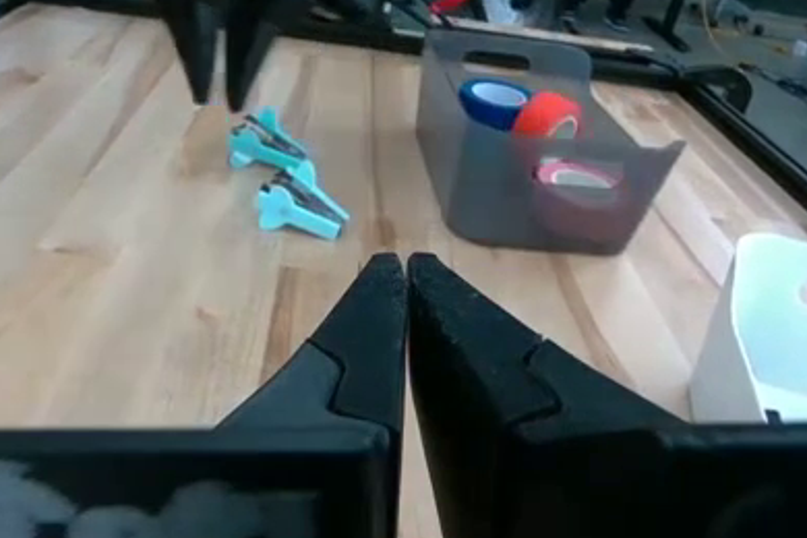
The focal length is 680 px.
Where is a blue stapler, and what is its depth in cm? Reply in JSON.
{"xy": [296, 203], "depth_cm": 41.3}
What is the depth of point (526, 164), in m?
0.392
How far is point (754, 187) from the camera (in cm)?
55.4
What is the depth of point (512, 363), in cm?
6.9
